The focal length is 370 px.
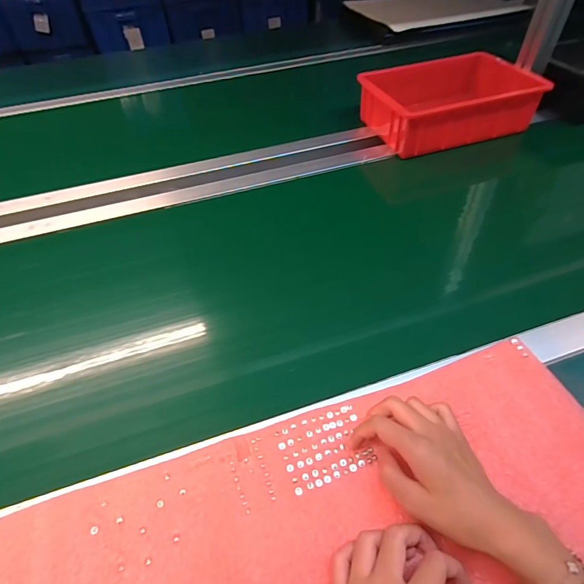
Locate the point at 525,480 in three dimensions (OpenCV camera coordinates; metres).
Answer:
(0.197, 0.160, 0.315)

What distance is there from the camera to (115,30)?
2022 millimetres

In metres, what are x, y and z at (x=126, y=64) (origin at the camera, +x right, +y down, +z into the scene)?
(-0.939, -1.290, 2.117)

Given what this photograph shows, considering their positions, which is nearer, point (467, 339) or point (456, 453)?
point (456, 453)

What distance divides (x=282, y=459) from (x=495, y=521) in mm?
168

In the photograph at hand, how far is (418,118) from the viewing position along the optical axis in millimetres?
630

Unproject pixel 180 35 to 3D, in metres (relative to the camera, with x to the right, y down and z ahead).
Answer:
(-0.631, -1.446, 2.104)

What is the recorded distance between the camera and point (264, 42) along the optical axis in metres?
2.242

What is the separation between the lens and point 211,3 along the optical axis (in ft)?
6.740

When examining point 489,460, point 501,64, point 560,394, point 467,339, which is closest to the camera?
point 489,460

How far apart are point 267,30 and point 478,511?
8.540 feet

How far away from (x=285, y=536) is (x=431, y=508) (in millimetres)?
115

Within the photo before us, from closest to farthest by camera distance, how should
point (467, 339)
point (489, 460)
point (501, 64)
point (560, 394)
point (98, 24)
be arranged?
1. point (489, 460)
2. point (560, 394)
3. point (501, 64)
4. point (467, 339)
5. point (98, 24)

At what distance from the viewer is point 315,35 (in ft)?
7.484

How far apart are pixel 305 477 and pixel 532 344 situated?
0.409 metres

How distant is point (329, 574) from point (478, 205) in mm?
980

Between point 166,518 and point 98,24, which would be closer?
point 166,518

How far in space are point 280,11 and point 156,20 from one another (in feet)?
2.309

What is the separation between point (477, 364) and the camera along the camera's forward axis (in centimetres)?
38.1

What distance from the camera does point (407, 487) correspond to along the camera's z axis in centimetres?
28.6

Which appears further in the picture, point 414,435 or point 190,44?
point 190,44

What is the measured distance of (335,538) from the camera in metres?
0.295

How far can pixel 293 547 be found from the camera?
29.1 cm
